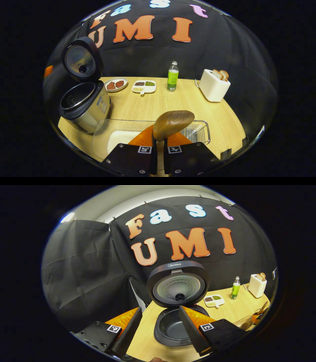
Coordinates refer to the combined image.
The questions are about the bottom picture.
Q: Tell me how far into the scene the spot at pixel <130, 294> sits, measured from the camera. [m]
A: 1.046 m.
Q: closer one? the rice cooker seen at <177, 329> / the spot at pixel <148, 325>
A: The rice cooker seen at <177, 329>.
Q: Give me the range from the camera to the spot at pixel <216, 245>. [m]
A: 0.517 m.
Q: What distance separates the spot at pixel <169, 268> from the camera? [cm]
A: 21.9 cm.
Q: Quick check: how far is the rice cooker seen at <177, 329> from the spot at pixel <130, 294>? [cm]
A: 90.0 cm.
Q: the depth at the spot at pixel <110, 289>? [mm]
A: 730 mm.
